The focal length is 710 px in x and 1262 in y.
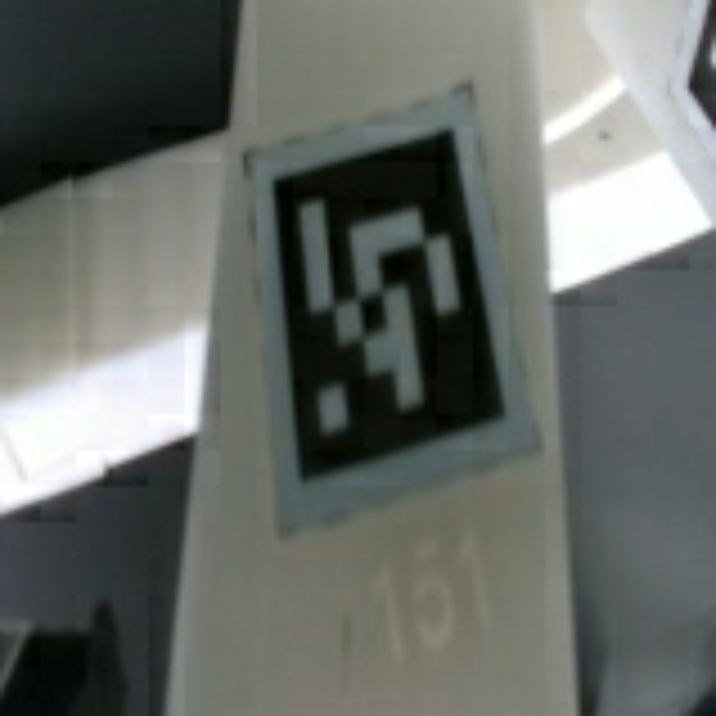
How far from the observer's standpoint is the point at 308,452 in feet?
0.20

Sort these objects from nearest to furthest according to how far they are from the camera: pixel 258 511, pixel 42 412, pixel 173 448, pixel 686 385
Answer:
pixel 258 511
pixel 42 412
pixel 173 448
pixel 686 385

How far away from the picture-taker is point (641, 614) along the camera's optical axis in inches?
14.16

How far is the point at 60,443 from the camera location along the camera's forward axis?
14.2cm

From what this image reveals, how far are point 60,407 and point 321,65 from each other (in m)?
0.08

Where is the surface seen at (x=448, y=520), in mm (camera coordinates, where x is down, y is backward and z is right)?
(8, -60, 8)

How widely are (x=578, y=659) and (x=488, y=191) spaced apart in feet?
1.08

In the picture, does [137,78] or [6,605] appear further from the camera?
[6,605]

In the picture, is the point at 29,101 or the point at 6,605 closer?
the point at 29,101

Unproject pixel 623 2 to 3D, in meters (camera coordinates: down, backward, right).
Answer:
(-0.031, -0.109, 0.041)

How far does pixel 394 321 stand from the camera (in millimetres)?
66

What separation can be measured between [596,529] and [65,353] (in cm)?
22.9

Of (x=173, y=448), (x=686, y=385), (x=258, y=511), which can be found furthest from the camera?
(x=686, y=385)

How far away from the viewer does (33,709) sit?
0.241ft

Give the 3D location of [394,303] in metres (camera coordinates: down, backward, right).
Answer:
(-0.003, -0.067, 0.003)

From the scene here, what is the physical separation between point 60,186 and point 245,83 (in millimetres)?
91

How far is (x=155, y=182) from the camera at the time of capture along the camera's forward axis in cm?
14.9

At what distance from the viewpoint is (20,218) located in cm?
14.8

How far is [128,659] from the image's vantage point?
25.2 centimetres

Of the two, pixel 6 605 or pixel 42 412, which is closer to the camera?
pixel 42 412

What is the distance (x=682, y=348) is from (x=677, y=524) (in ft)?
0.29

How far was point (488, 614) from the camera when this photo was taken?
58 mm
